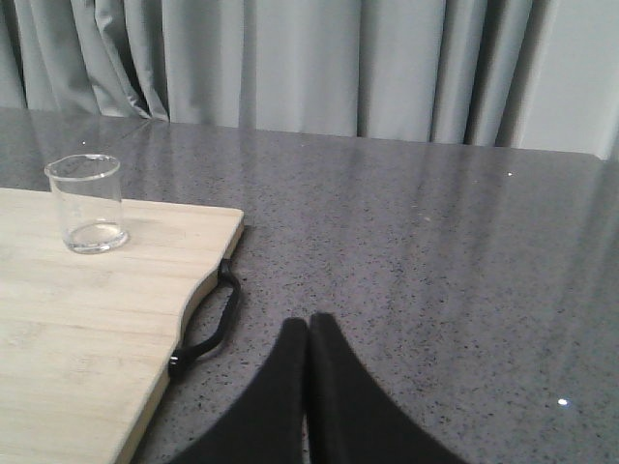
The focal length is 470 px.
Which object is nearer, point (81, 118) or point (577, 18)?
point (577, 18)

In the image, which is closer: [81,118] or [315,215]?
[315,215]

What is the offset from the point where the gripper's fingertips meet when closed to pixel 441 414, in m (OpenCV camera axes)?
(0.066, 0.068, 0.131)

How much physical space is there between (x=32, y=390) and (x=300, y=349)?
0.19 metres

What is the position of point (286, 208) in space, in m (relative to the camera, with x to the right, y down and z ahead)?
(-0.026, -0.014, 0.471)

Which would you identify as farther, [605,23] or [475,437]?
[605,23]

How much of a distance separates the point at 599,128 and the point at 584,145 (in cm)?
2.9

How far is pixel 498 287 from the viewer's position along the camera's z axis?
1.188 ft

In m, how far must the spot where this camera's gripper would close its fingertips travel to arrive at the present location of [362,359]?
0.17

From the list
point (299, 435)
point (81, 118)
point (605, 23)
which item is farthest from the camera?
point (81, 118)

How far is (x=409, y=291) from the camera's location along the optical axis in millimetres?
350

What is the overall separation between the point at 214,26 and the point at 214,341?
551mm

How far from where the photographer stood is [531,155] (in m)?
0.67

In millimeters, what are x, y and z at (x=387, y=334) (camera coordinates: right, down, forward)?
(48, 72, 304)

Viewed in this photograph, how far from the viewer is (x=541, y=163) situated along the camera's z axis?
64.1 centimetres

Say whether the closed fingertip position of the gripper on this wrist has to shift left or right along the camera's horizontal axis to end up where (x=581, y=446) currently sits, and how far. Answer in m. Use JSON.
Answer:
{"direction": "right", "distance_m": 0.132}

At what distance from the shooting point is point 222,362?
273 millimetres

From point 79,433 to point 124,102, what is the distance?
61.5 cm

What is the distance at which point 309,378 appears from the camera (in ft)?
0.30

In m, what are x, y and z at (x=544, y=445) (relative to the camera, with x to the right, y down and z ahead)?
(0.113, 0.110, 0.235)

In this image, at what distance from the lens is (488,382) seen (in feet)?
0.89

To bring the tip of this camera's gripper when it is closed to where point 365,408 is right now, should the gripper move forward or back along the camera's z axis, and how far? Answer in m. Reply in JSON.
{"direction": "back", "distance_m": 0.042}

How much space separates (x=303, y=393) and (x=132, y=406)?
0.555 ft

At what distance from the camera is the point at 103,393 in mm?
227

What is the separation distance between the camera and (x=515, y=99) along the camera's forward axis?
27.07 inches

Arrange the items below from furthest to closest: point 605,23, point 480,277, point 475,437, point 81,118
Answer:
point 81,118 → point 605,23 → point 480,277 → point 475,437

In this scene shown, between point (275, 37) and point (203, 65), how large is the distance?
11.4cm
